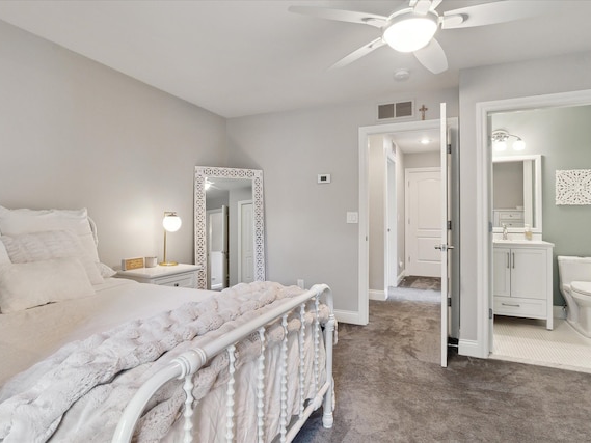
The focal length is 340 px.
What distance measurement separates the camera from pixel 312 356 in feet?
5.91

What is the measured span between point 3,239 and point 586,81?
4.12 metres

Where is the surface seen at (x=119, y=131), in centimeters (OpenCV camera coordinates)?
(-158, -81, 302)

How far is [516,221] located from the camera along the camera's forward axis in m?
4.21

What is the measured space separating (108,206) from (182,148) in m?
1.13

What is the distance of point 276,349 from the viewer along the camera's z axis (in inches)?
58.3

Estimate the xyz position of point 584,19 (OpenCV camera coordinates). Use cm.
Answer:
(184, -129, 225)

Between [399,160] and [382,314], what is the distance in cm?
318

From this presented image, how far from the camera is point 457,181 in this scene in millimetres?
3298

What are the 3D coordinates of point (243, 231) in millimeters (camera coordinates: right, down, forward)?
(-634, 126, 4146)

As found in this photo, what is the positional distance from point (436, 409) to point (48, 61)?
3.59 meters

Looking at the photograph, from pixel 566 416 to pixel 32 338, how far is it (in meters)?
2.86

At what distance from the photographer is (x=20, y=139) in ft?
7.57

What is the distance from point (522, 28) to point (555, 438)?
2511 millimetres

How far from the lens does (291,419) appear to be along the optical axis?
5.37 feet

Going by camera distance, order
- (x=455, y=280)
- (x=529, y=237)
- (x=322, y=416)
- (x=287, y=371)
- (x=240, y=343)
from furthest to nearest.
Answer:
(x=529, y=237)
(x=455, y=280)
(x=322, y=416)
(x=287, y=371)
(x=240, y=343)

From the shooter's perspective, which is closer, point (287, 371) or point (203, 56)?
point (287, 371)

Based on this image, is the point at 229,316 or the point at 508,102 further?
the point at 508,102

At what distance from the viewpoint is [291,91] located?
3512 mm

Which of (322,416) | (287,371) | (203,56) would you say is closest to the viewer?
(287,371)

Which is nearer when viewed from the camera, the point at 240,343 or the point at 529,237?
the point at 240,343

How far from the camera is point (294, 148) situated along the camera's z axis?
13.5ft

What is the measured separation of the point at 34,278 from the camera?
175cm
